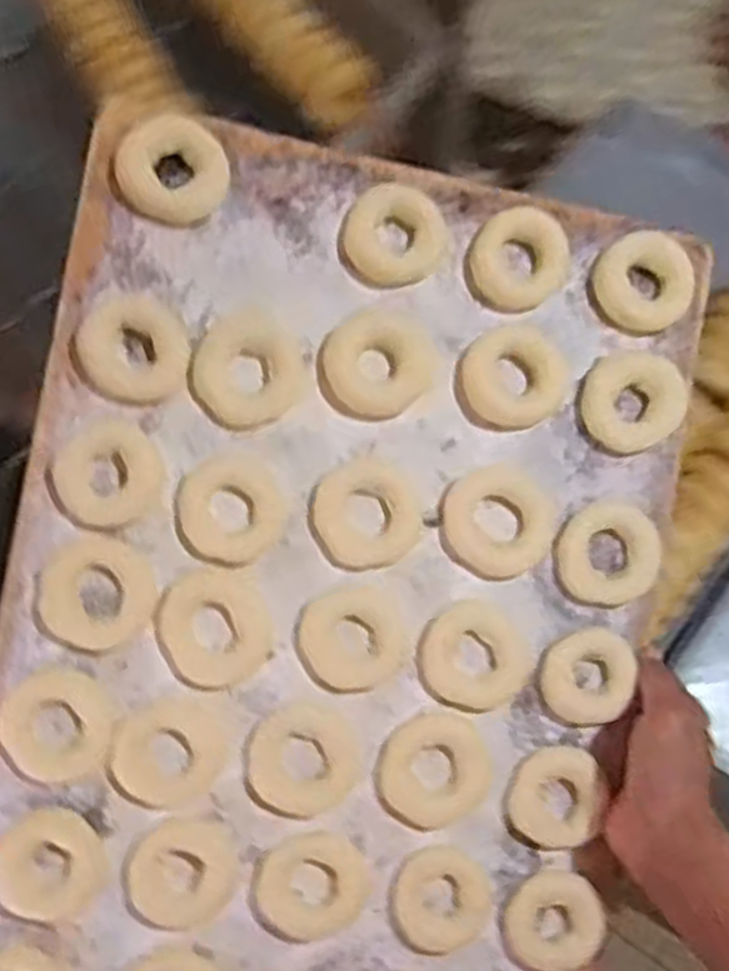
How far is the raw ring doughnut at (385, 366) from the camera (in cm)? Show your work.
Endpoints: (318, 365), (438, 365)
Physical size ≈ 7.9 cm
Apparent size = 438 − 318 = 120 px
Focal length ≈ 930 px
Distance from the camera = focal length × physical size / apparent size = 930 × 7.9 / 120 = 61.2 cm
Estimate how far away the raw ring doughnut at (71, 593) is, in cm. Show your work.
Endpoints: (36, 593), (158, 593)
Physical size ≈ 7.8 cm
Apparent size = 158 − 36 = 122 px
Distance from the camera = focal length × physical size / apparent size = 930 × 7.8 / 122 = 59.5 cm
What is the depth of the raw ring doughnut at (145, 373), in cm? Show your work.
Endpoints: (72, 350), (191, 350)
Physical size ≈ 7.6 cm
Apparent size = 191 − 72 = 119 px
Distance from the camera = focal length × physical size / apparent size = 930 × 7.6 / 119 = 59.4 cm
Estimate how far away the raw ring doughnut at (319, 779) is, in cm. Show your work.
Endpoints: (246, 761), (360, 761)
Physical size ≈ 7.4 cm
Apparent size = 360 − 246 = 114 px
Distance from the camera = focal length × physical size / apparent size = 930 × 7.4 / 114 = 60.4 cm
